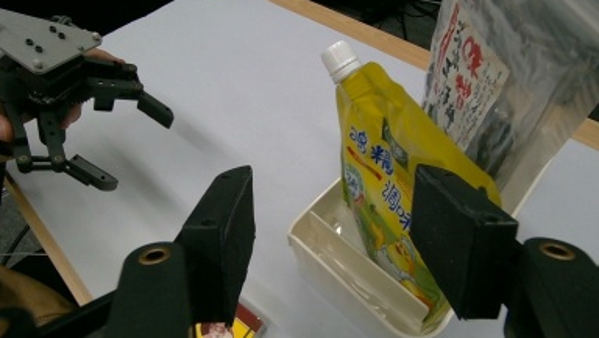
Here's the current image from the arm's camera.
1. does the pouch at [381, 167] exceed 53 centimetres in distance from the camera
No
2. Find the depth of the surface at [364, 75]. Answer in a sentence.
Seen from the camera, the surface at [364, 75] lies at a depth of 19.9 centimetres.
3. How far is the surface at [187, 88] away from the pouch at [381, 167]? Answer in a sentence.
Taking depth into account, the surface at [187, 88] and the pouch at [381, 167] are 38.0 centimetres apart.
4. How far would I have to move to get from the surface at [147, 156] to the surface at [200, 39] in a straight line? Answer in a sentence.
Measured in 3D, the distance from the surface at [147, 156] to the surface at [200, 39] is 26.0 centimetres.
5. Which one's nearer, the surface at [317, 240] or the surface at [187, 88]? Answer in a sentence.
Measured from the camera, the closer of the surface at [317, 240] and the surface at [187, 88] is the surface at [317, 240].
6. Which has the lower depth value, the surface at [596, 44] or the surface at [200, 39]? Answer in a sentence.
The surface at [596, 44] and the surface at [200, 39] differ in depth, and the closer of them is the surface at [596, 44].
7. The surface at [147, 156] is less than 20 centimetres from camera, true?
No
